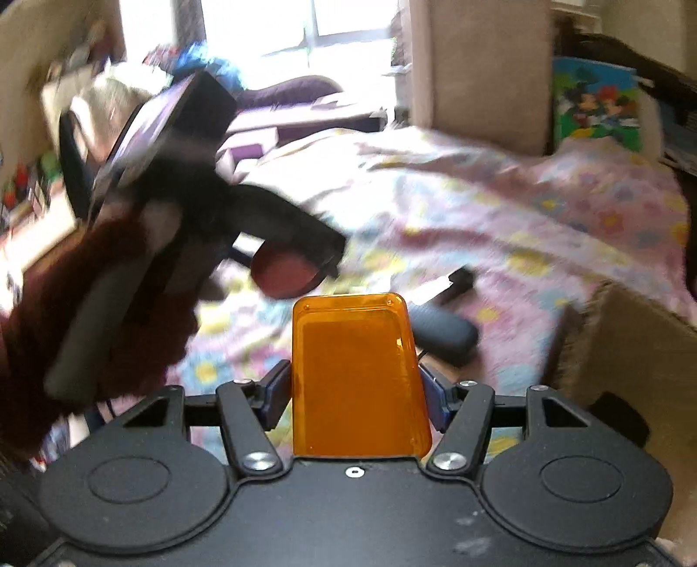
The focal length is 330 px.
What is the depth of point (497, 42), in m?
0.594
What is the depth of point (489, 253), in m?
0.402
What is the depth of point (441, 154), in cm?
64.9
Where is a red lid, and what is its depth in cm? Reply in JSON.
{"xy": [283, 275], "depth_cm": 26.1}
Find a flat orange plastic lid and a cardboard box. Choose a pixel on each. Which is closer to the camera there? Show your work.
Flat orange plastic lid: at (357, 375), depth: about 12.1 cm
Cardboard box: at (632, 349), depth: about 19.7 cm
Depths: 12.1 < 19.7
Answer: flat orange plastic lid
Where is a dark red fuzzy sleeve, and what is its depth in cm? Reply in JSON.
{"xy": [79, 305], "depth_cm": 10.8}
